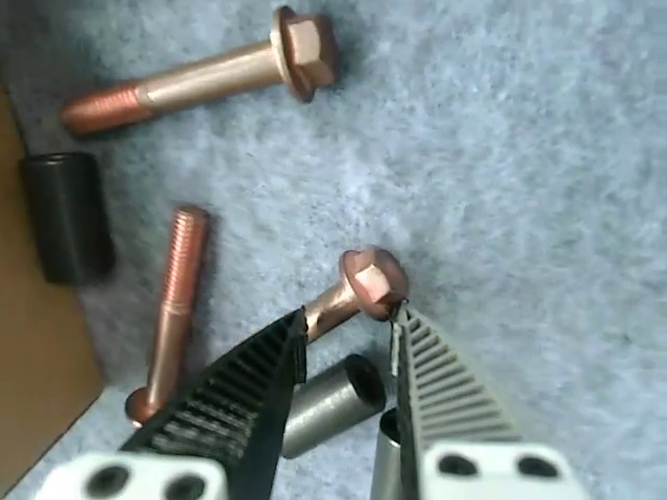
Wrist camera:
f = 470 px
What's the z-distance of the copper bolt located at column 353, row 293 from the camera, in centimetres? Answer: 12.1
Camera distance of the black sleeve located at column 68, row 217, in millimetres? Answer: 127
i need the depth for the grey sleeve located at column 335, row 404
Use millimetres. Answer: 134
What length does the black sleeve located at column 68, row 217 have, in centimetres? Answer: 3.7
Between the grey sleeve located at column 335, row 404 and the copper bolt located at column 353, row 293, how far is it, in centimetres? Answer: 3.6
